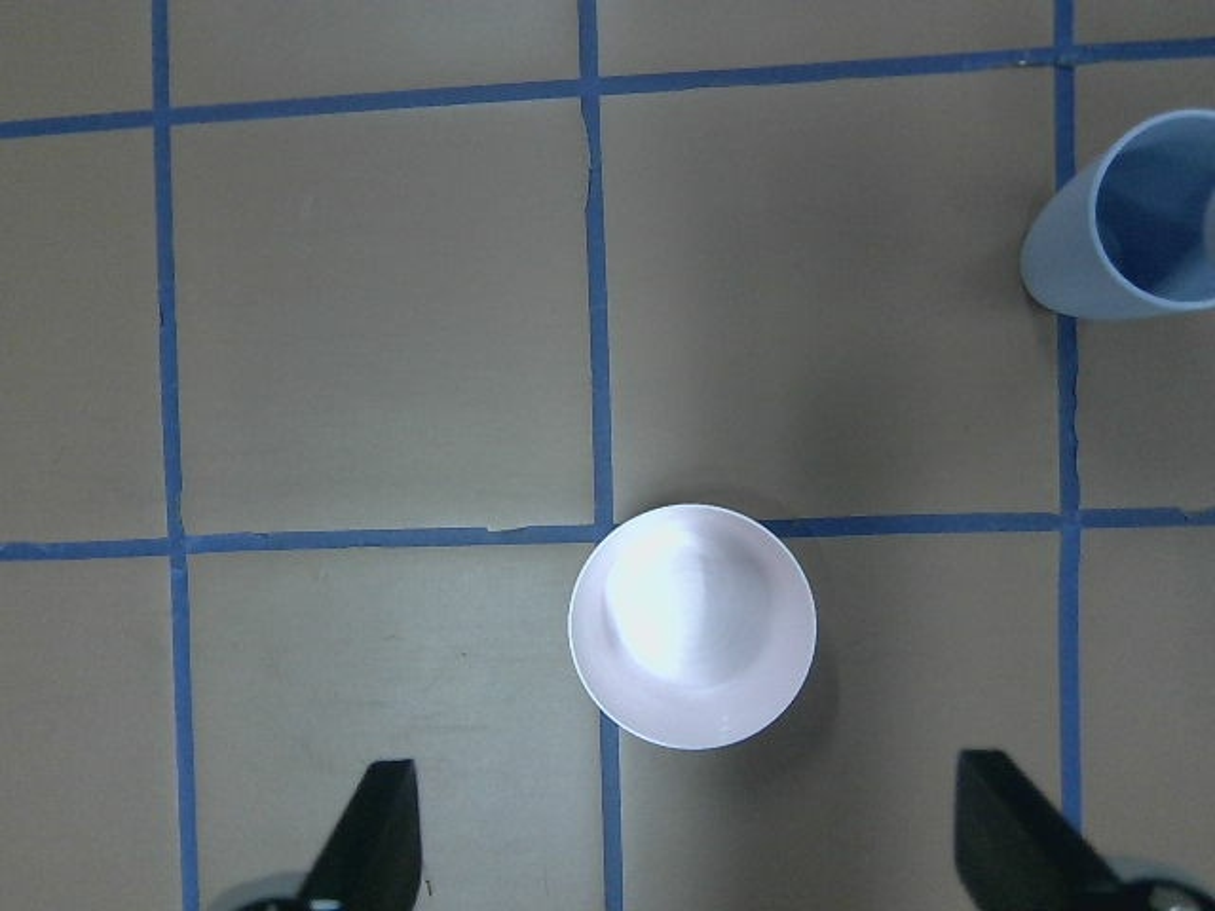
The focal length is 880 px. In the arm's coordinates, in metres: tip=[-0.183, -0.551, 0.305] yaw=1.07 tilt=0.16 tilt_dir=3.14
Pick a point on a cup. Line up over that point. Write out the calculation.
Cup: at (1145, 241)
Spot straight below the gripper: (687, 585)
Offset right in the picture ≈ 0.221 m
Offset up in the picture ≈ 0.164 m
Picture right, in the arm's axes = (cos(yaw), sin(yaw)) = (cos(1.07), sin(1.07)) = (0.480, 0.877)
Picture up, in the arm's axes = (-sin(yaw), cos(yaw)) = (-0.877, 0.480)
Move = offset right · picture right + offset up · picture up = 0.221 · (0.480, 0.877) + 0.164 · (-0.877, 0.480) = (-0.038, 0.273) m
New position = tip + move = (-0.183, -0.551) + (-0.038, 0.273) = (-0.221, -0.278) m
Distance to move = √((-0.038)² + 0.273²) = 0.276 m
Lined up to begin with (within 0.02 m)? 0.276 ≥ 0.02, so no
